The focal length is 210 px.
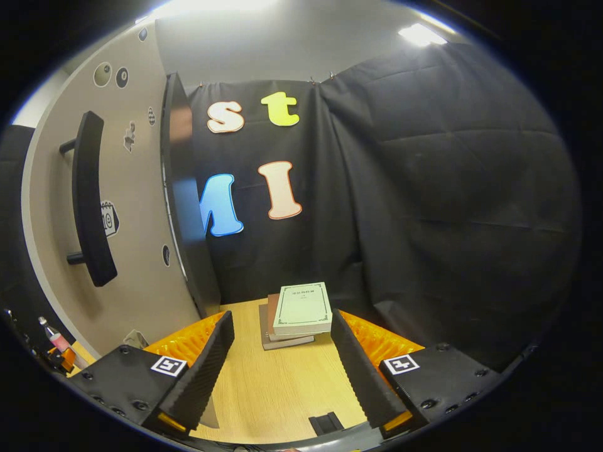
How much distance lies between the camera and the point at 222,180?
74.9cm

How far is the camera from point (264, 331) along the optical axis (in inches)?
21.79

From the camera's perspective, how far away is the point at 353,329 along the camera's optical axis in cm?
11.4

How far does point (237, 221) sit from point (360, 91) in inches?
34.65

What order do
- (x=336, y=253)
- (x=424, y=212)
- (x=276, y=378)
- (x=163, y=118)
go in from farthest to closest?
(x=336, y=253)
(x=424, y=212)
(x=276, y=378)
(x=163, y=118)

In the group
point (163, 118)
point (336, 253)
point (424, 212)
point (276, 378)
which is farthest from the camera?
point (336, 253)

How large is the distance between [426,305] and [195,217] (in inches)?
35.85

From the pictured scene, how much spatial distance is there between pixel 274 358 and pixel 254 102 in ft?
3.963

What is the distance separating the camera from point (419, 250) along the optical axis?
2.174ft

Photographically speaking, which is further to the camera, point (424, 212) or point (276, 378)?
point (424, 212)

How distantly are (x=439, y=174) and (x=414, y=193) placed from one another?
0.435 feet

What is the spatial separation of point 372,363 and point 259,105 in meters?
1.073

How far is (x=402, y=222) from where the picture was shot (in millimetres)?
712

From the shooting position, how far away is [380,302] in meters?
0.781

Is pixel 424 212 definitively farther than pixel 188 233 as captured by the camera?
Yes

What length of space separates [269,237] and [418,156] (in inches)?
27.07

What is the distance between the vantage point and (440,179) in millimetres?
550

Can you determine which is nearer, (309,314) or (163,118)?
(163,118)

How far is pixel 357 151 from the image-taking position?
794mm

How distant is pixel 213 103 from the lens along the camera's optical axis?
73.0 cm

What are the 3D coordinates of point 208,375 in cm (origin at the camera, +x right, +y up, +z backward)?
(-4.6, -9.0, -6.8)

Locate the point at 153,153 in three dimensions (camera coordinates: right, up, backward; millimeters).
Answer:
(-258, 151, -263)

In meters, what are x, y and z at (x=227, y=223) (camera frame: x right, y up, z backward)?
(-0.295, 0.014, -0.755)
